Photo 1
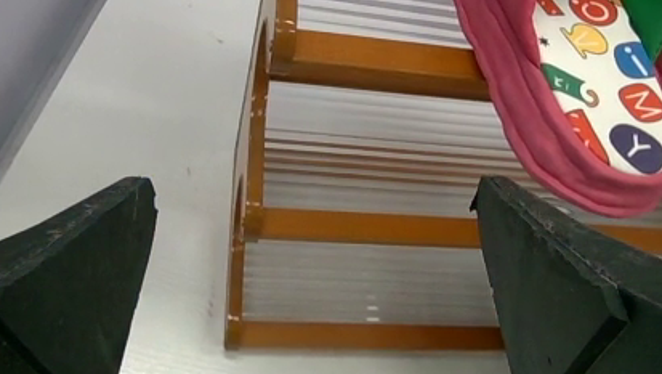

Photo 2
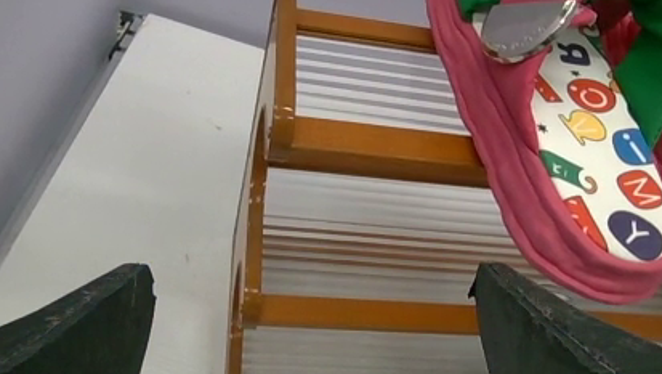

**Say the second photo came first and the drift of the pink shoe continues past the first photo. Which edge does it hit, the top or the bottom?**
the top

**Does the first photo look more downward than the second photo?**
yes

